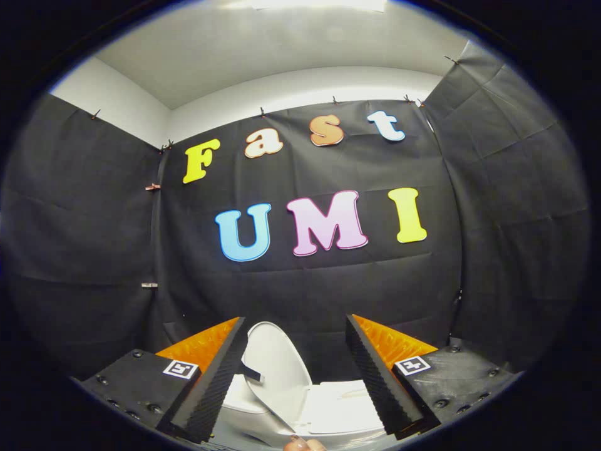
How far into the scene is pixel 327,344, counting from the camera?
76.8 cm.
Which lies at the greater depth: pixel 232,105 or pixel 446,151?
Pixel 232,105.
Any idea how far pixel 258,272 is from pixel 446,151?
130.9 cm.
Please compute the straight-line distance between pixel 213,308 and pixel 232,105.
196.2 cm.
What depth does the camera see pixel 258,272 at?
90.6 cm.
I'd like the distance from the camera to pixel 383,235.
87.0 cm.
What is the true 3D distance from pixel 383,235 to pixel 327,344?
61.7 cm.
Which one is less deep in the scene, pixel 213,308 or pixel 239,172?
Pixel 213,308.
